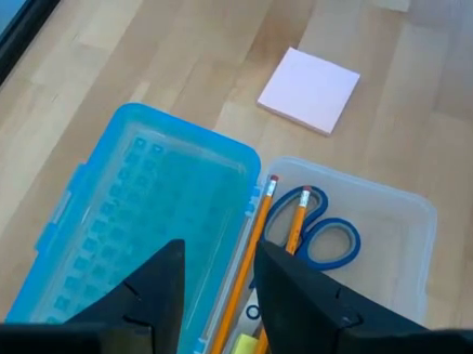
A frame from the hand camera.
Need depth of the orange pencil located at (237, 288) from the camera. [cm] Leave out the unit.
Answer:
27.7
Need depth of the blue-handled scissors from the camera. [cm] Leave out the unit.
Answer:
29.1
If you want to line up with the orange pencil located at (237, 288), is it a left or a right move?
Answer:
right
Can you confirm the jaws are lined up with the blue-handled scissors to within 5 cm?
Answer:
no
